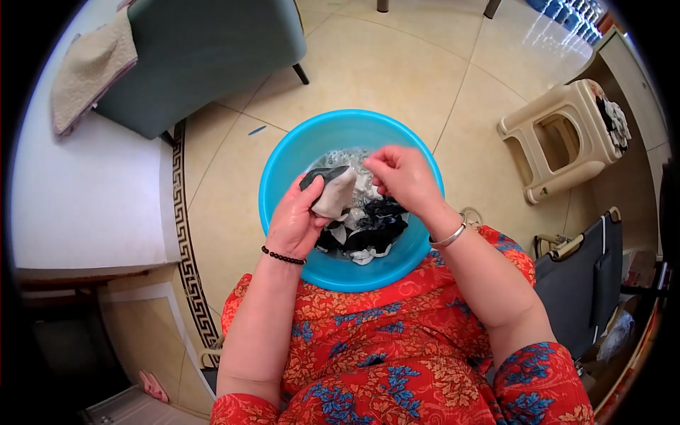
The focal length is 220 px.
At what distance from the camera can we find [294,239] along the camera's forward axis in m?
0.26

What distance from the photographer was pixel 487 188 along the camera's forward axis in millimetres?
714

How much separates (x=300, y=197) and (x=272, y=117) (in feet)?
2.31

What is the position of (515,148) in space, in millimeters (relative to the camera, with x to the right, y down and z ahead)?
(727, -280, 690)

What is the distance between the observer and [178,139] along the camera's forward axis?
33.72 inches

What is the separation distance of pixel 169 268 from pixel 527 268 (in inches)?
50.86

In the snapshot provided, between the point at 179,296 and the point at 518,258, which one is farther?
the point at 179,296

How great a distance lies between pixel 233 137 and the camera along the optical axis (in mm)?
815

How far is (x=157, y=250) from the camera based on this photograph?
26.05 inches

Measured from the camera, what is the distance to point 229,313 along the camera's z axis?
305mm

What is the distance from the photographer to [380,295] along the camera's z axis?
1.251 ft

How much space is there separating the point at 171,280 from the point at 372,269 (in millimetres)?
979

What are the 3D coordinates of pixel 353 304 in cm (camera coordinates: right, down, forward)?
(1.6, 16.4, 37.3)

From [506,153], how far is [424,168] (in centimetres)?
78.8

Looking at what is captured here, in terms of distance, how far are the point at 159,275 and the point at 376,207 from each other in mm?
1133

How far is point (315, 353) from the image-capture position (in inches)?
13.54

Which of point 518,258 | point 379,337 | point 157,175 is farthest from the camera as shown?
point 157,175

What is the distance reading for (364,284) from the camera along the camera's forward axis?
39.2 centimetres

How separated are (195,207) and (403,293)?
89.7 centimetres

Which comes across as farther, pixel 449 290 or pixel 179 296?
pixel 179 296

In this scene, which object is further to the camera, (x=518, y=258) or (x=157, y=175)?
(x=157, y=175)

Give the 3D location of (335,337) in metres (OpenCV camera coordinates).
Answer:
(-0.019, 0.250, 0.394)

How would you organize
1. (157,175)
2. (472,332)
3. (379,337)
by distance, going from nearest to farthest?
1. (472,332)
2. (379,337)
3. (157,175)
